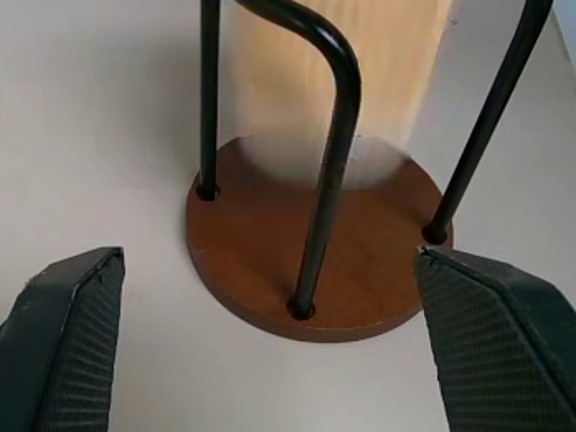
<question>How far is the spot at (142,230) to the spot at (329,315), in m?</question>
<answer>approx 0.082 metres</answer>
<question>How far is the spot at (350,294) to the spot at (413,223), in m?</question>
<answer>approx 0.043 metres</answer>
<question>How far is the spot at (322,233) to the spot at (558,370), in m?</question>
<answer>approx 0.126 metres</answer>
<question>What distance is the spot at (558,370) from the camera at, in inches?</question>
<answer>It's 2.7 inches away.</answer>
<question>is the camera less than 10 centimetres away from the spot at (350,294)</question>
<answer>no</answer>
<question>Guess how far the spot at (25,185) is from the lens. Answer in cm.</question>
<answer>26.5 centimetres or so.</answer>
